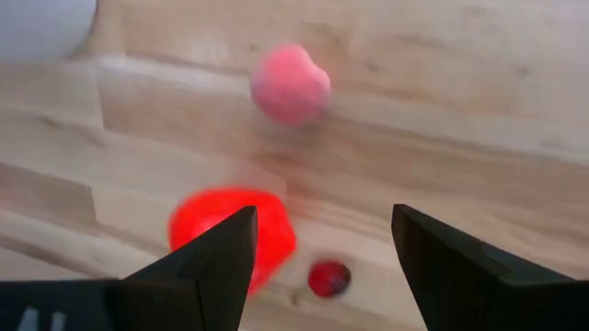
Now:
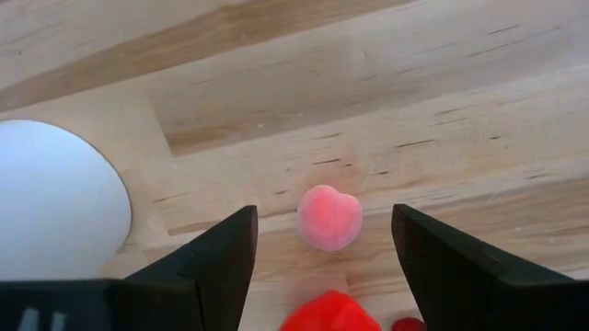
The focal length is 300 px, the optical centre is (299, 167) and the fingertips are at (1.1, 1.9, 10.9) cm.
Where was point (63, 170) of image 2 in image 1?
out of view
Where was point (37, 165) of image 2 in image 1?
out of view
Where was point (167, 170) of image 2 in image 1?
out of view
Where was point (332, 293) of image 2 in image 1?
[267, 195]
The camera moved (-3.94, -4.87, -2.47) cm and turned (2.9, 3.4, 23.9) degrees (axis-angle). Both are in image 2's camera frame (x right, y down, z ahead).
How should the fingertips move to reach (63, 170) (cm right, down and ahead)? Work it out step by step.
Match in image 1: out of view, so can't triangulate
Estimated depth ≈ 15.4 cm
Right of the camera ≈ -12.3 cm
Down from the camera ≈ 0.2 cm
From the fingertips = (right, down, depth) - fingertips = (-12.3, 0.2, 15.4) - (1.1, 1.9, 10.9) = (-13.4, -1.7, 4.5) cm
If I closed now, would that point be between the fingertips? no
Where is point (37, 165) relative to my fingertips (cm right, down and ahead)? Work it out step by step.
Match in image 1: out of view, so can't triangulate
Estimated depth ≈ 15.1 cm
Right of the camera ≈ -13.4 cm
Down from the camera ≈ -0.1 cm
From the fingertips = (right, down, depth) - fingertips = (-13.4, -0.1, 15.1) - (1.1, 1.9, 10.9) = (-14.5, -2.0, 4.2) cm
If I closed now, would that point be between the fingertips? no
